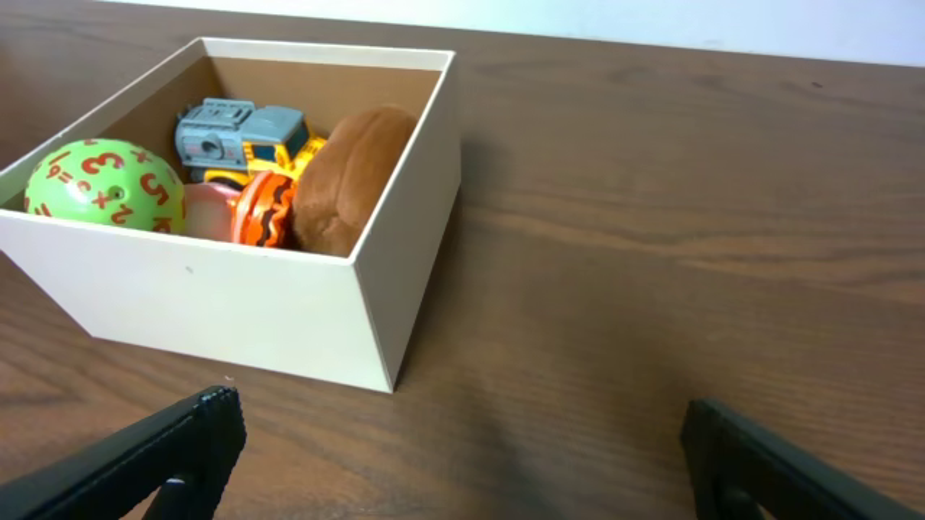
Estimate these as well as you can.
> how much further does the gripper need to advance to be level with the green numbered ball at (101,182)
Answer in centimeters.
13.6
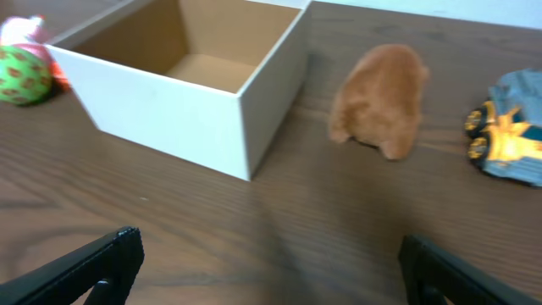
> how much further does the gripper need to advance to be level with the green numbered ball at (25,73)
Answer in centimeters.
24.5
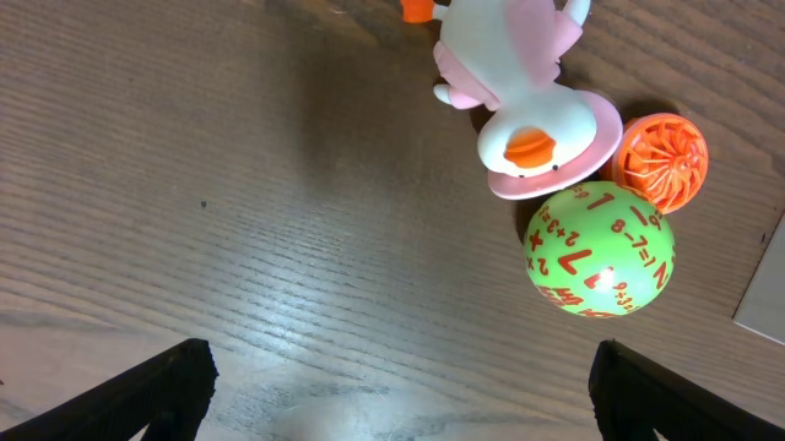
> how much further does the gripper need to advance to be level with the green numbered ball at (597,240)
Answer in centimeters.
7.5
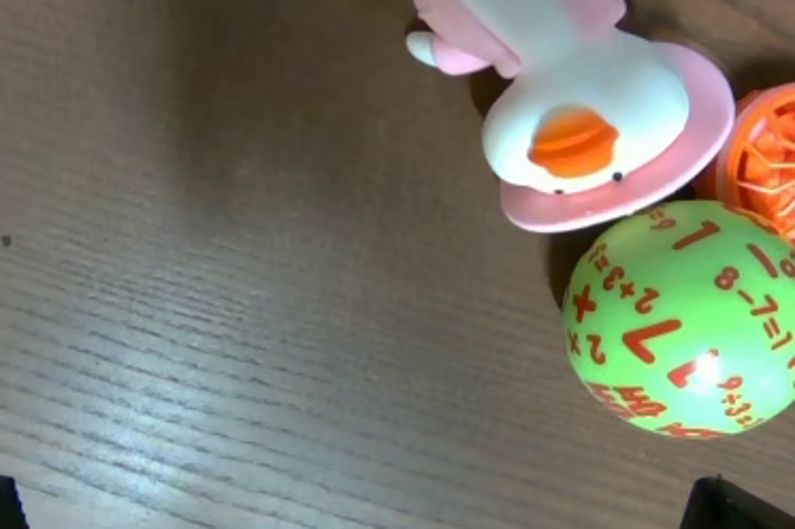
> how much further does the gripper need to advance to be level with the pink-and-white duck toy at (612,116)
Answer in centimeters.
9.6
